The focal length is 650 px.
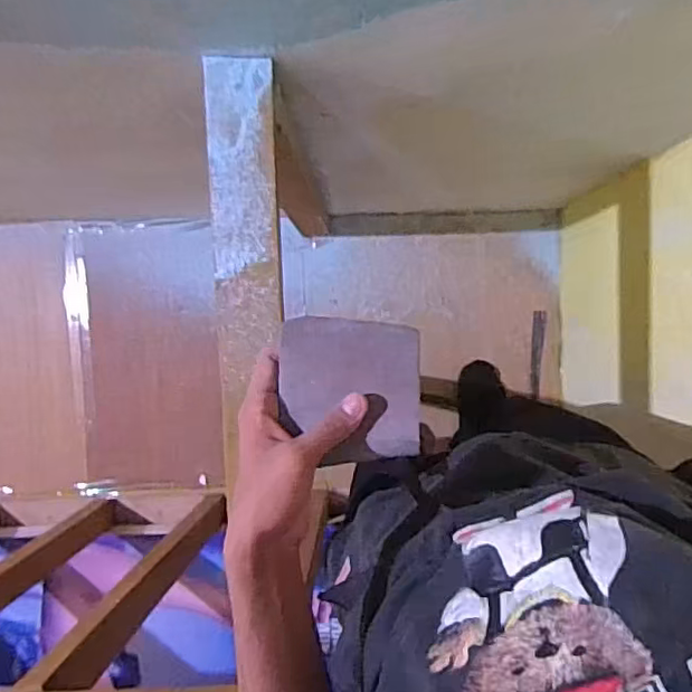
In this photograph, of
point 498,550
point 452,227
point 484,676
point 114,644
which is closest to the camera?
point 484,676

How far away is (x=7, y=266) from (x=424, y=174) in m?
0.99

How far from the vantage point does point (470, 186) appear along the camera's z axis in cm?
143.3

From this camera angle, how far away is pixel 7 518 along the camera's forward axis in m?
1.58

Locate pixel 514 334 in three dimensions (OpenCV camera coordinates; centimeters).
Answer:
(38.9, -2.3, 151.0)

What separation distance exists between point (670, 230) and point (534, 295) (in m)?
0.56

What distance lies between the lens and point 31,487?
1.58 meters

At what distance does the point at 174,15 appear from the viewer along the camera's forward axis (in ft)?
1.80

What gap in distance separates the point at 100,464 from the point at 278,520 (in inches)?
50.50

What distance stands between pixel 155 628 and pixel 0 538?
1.409ft

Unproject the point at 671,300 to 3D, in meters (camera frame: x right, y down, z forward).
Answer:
(0.472, -0.065, 0.954)

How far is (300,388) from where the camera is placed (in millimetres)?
452

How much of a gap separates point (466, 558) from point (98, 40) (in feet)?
1.69

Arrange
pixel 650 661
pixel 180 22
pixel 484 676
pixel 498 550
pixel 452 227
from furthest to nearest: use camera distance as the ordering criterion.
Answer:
pixel 452 227 > pixel 180 22 > pixel 498 550 > pixel 484 676 > pixel 650 661

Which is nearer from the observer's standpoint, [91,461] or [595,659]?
[595,659]

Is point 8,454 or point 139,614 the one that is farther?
point 8,454

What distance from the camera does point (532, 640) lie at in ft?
1.07

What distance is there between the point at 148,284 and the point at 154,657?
0.93 m

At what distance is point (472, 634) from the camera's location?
354 mm

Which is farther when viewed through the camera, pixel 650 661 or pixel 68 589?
pixel 68 589

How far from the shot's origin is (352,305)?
1.52 metres

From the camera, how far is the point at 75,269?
5.065ft

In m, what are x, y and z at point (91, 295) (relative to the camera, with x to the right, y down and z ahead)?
(-0.598, -0.115, 1.545)
